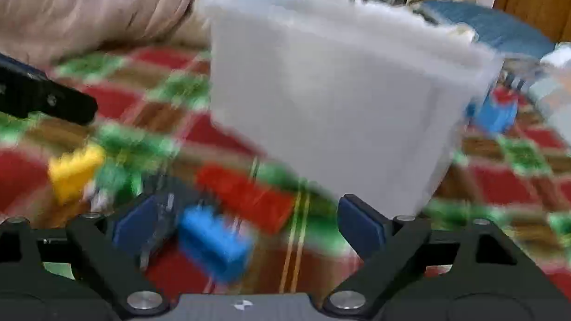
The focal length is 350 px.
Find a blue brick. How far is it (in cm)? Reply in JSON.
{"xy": [214, 241], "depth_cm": 19.8}
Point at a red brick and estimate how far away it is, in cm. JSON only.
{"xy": [246, 195], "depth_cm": 24.9}
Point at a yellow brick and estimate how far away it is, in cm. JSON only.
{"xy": [74, 170], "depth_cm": 25.0}
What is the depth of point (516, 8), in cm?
107.8
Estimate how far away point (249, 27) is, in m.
0.293
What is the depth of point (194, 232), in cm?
20.8
